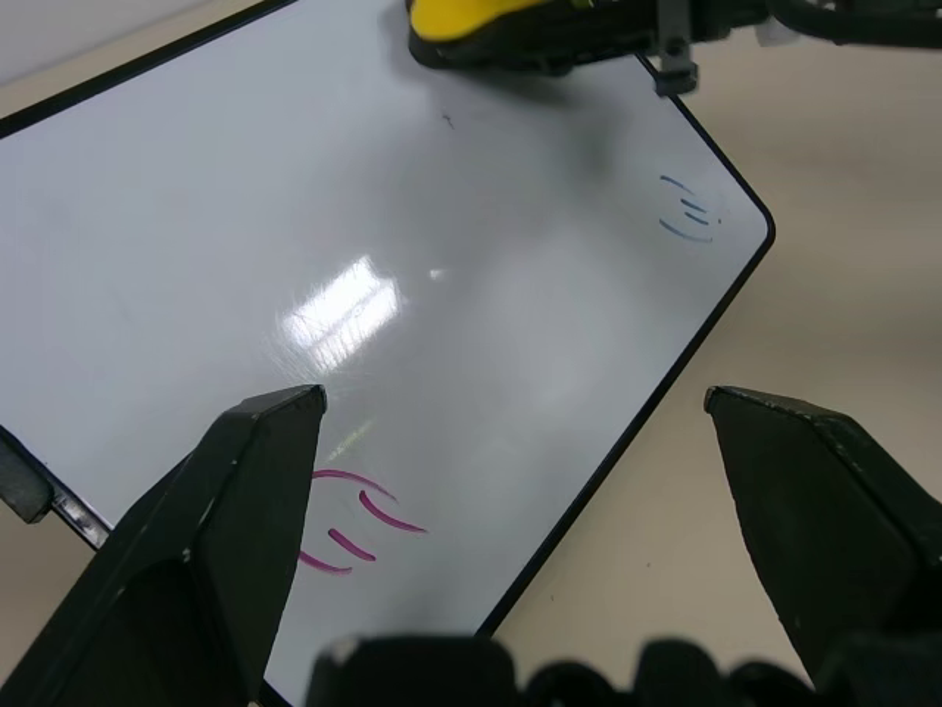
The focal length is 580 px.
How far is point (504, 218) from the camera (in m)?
0.200
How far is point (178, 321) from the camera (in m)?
0.145
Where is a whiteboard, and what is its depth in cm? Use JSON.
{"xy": [495, 258], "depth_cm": 19.5}
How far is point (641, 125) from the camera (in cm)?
23.9
